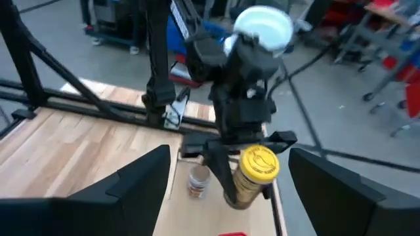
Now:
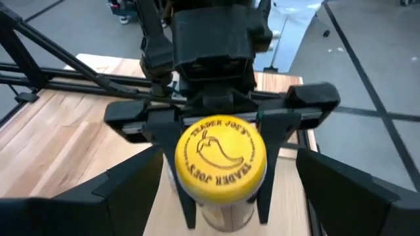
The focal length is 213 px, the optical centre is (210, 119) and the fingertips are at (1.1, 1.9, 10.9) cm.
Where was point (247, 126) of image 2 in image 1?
[269, 150]
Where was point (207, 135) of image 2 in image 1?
[256, 154]
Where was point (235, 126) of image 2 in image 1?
[265, 150]
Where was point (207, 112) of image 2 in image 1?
[235, 142]
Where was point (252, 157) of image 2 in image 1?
[275, 164]
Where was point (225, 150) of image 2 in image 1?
[265, 160]
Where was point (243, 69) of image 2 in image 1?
[258, 123]
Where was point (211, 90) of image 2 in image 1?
[244, 132]
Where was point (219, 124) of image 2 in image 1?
[259, 150]
